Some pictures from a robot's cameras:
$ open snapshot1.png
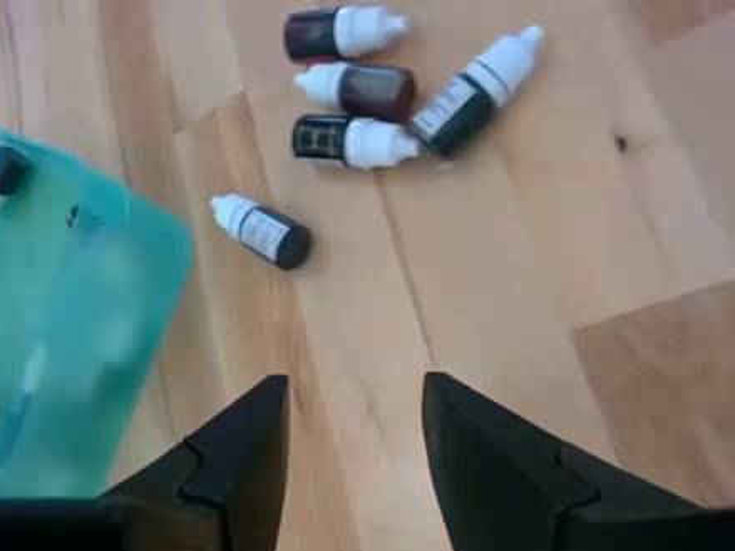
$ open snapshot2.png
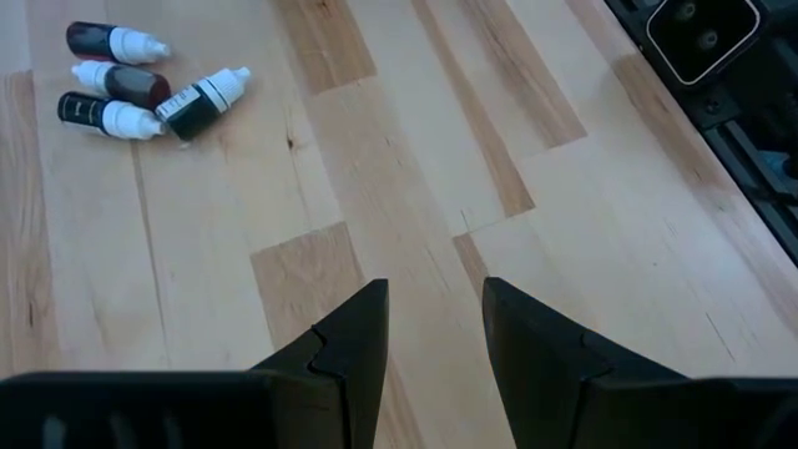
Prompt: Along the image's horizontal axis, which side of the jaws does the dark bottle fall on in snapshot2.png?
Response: left

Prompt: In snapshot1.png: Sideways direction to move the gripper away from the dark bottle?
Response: right

